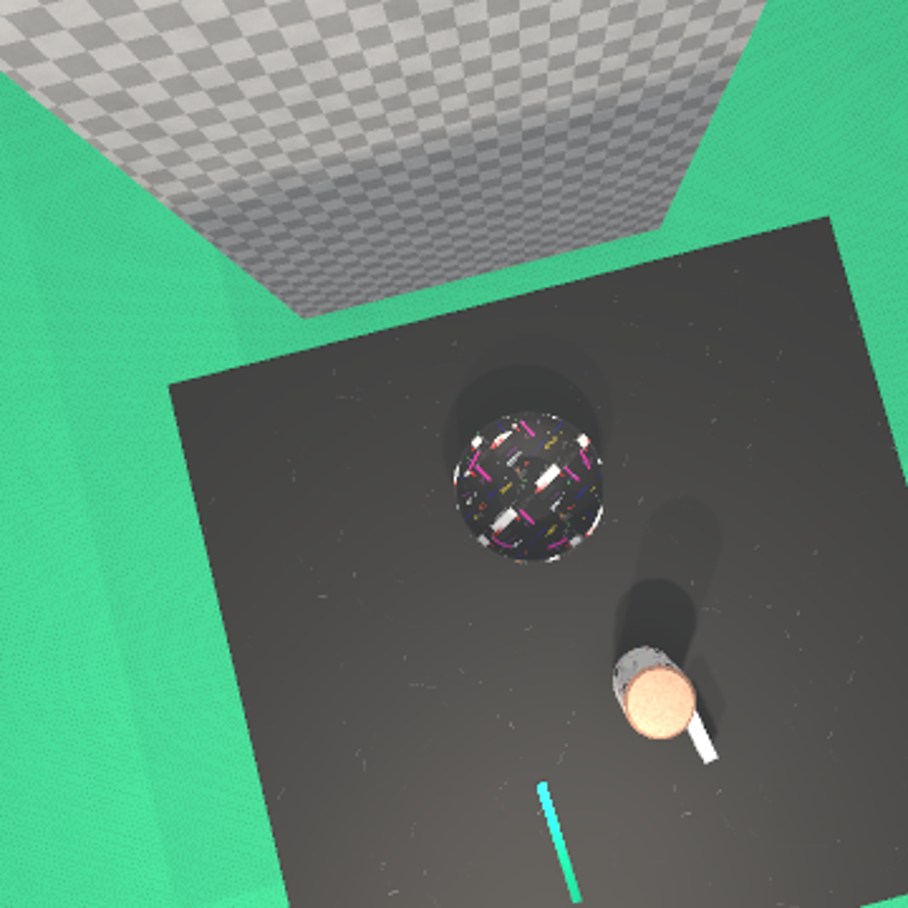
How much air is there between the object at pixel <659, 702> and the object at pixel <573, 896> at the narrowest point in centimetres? 12.4 cm.
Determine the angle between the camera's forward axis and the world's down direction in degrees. 6 deg.
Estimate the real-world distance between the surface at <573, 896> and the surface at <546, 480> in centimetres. 46.7 cm.
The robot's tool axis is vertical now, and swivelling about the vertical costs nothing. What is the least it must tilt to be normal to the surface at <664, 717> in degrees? 0 deg.
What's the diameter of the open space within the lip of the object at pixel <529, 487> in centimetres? 16.2 cm.
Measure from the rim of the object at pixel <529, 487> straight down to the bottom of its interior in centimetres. 4.8 cm.
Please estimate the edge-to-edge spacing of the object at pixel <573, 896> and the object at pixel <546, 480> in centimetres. 25.3 cm.
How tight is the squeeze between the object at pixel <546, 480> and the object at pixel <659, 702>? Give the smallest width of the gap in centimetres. 13.4 cm.
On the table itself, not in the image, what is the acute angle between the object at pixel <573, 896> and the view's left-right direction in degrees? 73 deg.
